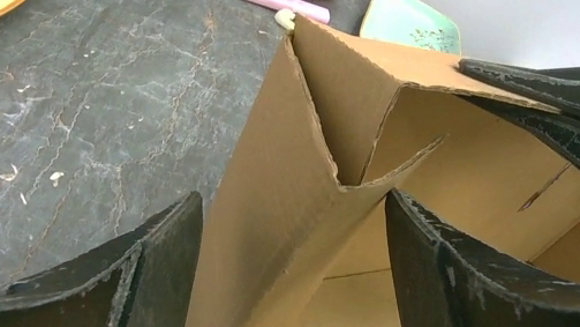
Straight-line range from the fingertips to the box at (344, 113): 40 millimeters.
